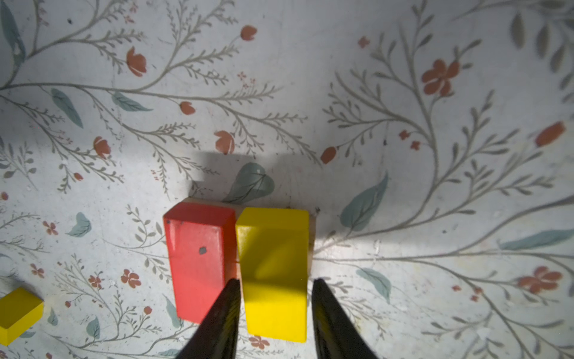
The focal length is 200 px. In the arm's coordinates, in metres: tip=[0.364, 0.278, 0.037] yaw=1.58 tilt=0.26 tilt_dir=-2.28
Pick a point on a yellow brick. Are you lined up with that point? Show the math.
Yellow brick: pixel (273, 248)
Where the gripper would land: (274, 290)
Gap right in the picture ≈ 0.001 m
Gap up in the picture ≈ 0.025 m
Picture right, in the arm's axes = (cos(yaw), sin(yaw)) = (cos(1.58), sin(1.58)) = (-0.009, 1.000)
Picture up, in the arm's axes = (-sin(yaw), cos(yaw)) = (-1.000, -0.009)
Move = gap right × picture right + gap up × picture up = 0.001 × (-0.009, 1.000) + 0.025 × (-1.000, -0.009) = (-0.025, 0.001) m
Goal = tip + move = (0.364, 0.278) + (-0.025, 0.001) = (0.339, 0.279) m
Distance to move = √((-0.025)² + 0.001²) = 0.025 m
Lined up (within 0.02 m)? 0.025 ≥ 0.02, so no
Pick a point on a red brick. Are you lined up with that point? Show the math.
Red brick: pixel (199, 254)
Where the gripper would land: (274, 290)
Gap right in the picture ≈ -0.034 m
Gap up in the picture ≈ 0.016 m
Picture right, in the arm's axes = (cos(yaw), sin(yaw)) = (cos(1.58), sin(1.58)) = (-0.009, 1.000)
Picture up, in the arm's axes = (-sin(yaw), cos(yaw)) = (-1.000, -0.009)
Move = gap right × picture right + gap up × picture up = -0.034 × (-0.009, 1.000) + 0.016 × (-1.000, -0.009) = (-0.016, -0.034) m
Goal = tip + move = (0.364, 0.278) + (-0.016, -0.034) = (0.348, 0.244) m
Distance to move = √((-0.016)² + (-0.034)²) = 0.038 m
Lined up (within 0.02 m)? 0.038 ≥ 0.02, so no
